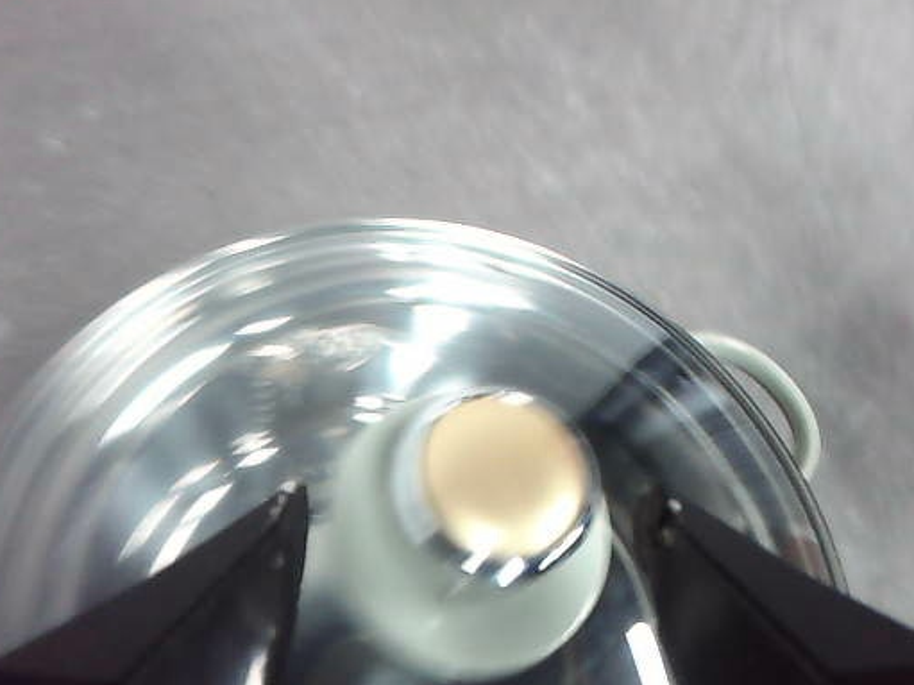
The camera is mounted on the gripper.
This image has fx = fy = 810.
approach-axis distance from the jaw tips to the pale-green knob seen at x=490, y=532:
34 millimetres.
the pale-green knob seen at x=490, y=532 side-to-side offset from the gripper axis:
4 millimetres to the right.
